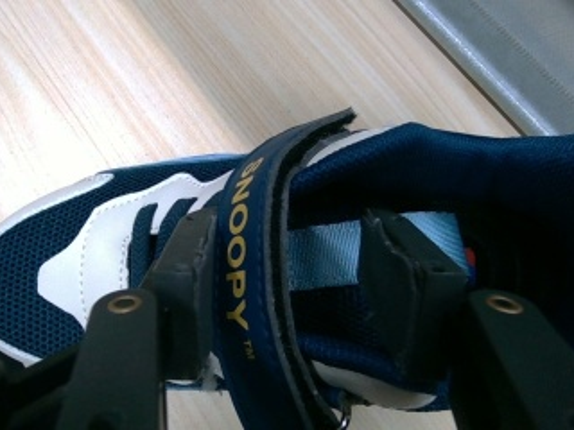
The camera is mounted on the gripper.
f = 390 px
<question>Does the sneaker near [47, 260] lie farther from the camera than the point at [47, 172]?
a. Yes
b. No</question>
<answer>b. No</answer>
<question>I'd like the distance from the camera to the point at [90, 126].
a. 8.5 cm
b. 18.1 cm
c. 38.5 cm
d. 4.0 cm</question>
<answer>b. 18.1 cm</answer>
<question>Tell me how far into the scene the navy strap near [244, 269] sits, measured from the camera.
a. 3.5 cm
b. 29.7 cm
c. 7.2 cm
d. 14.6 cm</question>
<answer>c. 7.2 cm</answer>
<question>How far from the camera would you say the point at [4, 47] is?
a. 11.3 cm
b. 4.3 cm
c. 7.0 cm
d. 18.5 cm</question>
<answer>d. 18.5 cm</answer>
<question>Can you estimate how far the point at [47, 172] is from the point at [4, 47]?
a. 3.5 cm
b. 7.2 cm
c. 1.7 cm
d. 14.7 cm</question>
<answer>b. 7.2 cm</answer>
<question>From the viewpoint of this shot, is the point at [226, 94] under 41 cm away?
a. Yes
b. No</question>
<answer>a. Yes</answer>
